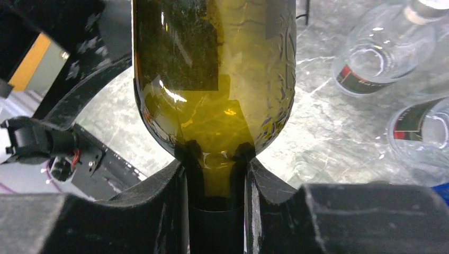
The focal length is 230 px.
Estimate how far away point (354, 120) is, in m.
0.394
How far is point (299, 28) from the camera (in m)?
0.424
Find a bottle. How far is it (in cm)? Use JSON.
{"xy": [214, 50], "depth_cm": 8.4}
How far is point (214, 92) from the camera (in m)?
0.087
